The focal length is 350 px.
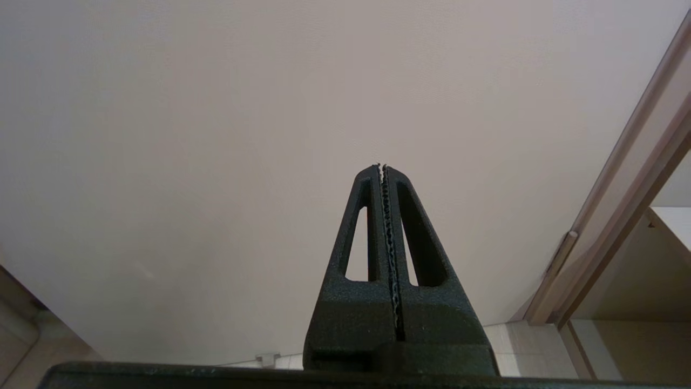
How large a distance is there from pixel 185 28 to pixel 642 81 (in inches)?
18.50

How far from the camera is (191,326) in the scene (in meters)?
0.659

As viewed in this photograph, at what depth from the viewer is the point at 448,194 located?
473 mm

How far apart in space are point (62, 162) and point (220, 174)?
170mm

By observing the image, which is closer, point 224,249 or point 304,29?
point 304,29

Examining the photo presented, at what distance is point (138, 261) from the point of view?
513 mm

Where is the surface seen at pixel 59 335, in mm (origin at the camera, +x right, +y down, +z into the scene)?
(-750, 366, 893)

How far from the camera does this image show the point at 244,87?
341 mm

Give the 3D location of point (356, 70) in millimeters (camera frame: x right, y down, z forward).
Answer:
(10, -122, 339)

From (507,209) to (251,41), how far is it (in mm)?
409

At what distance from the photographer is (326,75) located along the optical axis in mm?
341

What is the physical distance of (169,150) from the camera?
0.383m

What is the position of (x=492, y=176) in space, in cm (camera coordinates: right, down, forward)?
(19.2, -2.5, 45.6)

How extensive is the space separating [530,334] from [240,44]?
867mm

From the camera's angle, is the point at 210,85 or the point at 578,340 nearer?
the point at 210,85

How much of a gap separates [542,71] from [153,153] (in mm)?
427

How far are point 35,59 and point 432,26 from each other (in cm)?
35.9

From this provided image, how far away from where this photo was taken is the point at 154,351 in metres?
0.726

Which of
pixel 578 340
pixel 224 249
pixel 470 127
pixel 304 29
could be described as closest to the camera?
pixel 304 29

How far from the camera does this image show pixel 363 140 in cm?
39.7

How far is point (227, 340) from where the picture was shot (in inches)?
28.03

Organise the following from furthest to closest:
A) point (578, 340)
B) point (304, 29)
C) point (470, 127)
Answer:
1. point (578, 340)
2. point (470, 127)
3. point (304, 29)

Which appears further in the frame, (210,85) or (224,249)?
(224,249)
